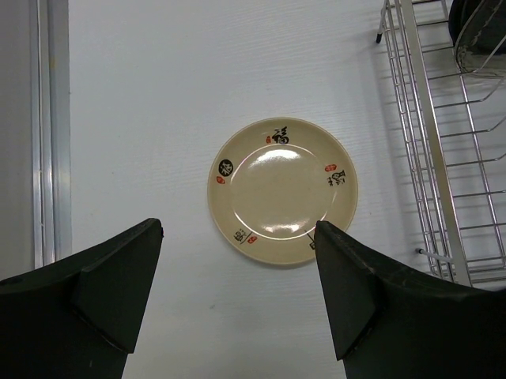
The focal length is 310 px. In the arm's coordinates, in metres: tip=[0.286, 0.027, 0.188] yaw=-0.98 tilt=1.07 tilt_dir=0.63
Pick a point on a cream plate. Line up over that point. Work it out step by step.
Cream plate: at (282, 190)
Going straight down, the gripper lands at: (255, 239)
Error right in the picture ≈ 0.028 m
Error up in the picture ≈ 0.051 m
Picture right, in the arm's axes = (cos(yaw), sin(yaw)) = (cos(-0.98), sin(-0.98)) = (0.557, -0.830)
Picture up, in the arm's axes = (-sin(yaw), cos(yaw)) = (0.830, 0.557)
Move = error right × picture right + error up × picture up = 0.028 × (0.557, -0.830) + 0.051 × (0.830, 0.557) = (0.058, 0.005) m
Goal = tip + move = (0.286, 0.027) + (0.058, 0.005) = (0.344, 0.032) m
Length of the move = √(0.058² + 0.005²) = 0.058 m
Lined up before the move (within 0.02 m)? 0.058 ≥ 0.02, so no
